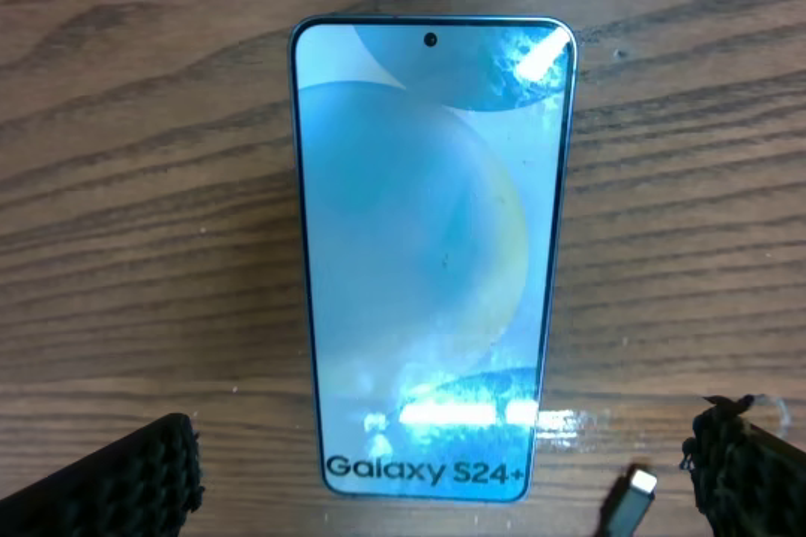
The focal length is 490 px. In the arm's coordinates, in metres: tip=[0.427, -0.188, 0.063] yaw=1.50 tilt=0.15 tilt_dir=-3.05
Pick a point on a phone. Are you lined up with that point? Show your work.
Phone: at (432, 96)
Where the gripper would land: (432, 319)
Offset right in the picture ≈ -0.001 m
Offset up in the picture ≈ 0.066 m
Picture right, in the arm's axes = (cos(yaw), sin(yaw)) = (cos(1.50), sin(1.50)) = (0.071, 0.997)
Picture up, in the arm's axes = (-sin(yaw), cos(yaw)) = (-0.997, 0.071)
Move = offset right × picture right + offset up × picture up = -0.001 × (0.071, 0.997) + 0.066 × (-0.997, 0.071) = (-0.066, 0.004) m
Goal = tip + move = (0.427, -0.188) + (-0.066, 0.004) = (0.361, -0.184) m
Length of the move = √((-0.066)² + 0.004²) = 0.066 m
Lined up (within 0.02 m)? 0.066 ≥ 0.02, so no
